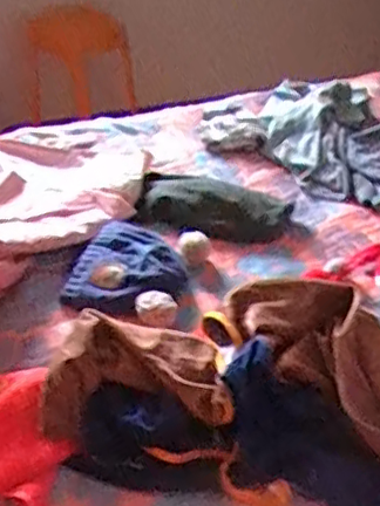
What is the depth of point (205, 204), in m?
1.002
